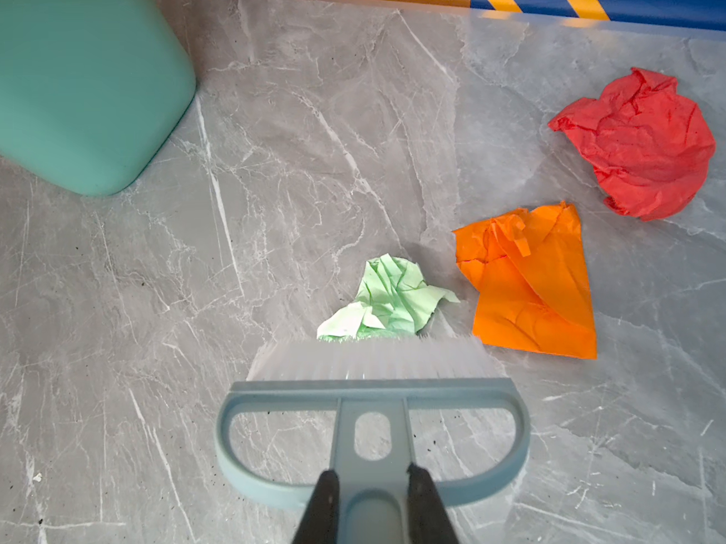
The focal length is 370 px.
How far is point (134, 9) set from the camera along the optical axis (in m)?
0.328

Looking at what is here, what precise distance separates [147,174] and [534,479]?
424 mm

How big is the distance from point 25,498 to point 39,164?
10.13 inches

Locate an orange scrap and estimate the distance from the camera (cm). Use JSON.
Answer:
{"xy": [529, 287], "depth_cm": 26.1}

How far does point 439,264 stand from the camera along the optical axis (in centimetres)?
29.1

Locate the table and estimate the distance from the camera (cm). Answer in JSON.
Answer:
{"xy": [25, 414], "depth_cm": 32.5}

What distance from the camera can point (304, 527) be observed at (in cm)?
6.6

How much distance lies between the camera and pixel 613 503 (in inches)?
8.44

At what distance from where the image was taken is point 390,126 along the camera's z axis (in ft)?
1.136

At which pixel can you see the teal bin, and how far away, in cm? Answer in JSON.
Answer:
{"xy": [43, 84], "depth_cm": 29.1}

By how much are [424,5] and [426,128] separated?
0.151 meters

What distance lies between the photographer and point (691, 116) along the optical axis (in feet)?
0.860

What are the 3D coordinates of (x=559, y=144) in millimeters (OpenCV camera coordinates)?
(162, -98, 303)

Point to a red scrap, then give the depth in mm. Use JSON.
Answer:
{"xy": [638, 143], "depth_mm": 270}

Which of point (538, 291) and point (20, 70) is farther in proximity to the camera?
point (20, 70)

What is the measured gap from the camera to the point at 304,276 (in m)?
0.312

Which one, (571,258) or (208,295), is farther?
(208,295)

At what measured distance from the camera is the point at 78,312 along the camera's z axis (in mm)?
351

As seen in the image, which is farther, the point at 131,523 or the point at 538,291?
the point at 131,523

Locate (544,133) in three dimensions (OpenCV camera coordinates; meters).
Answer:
(0.152, -0.108, 0.309)

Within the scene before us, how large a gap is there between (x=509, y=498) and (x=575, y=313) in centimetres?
11.8

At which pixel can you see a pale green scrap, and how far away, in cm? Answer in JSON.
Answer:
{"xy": [390, 298], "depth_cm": 26.9}
